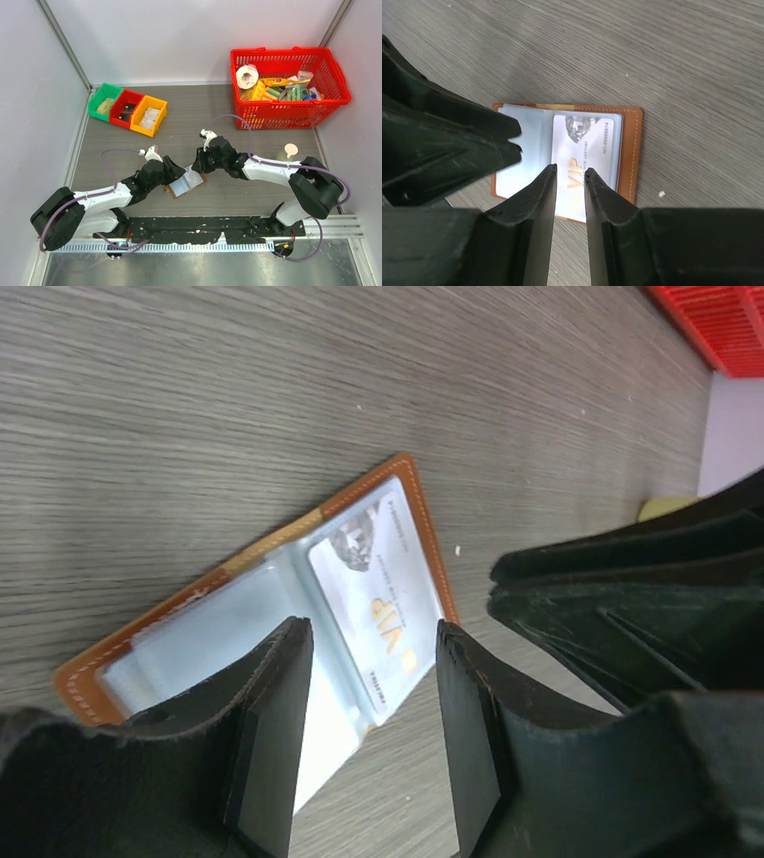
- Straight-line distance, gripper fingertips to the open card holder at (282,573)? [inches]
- 1.6 inches
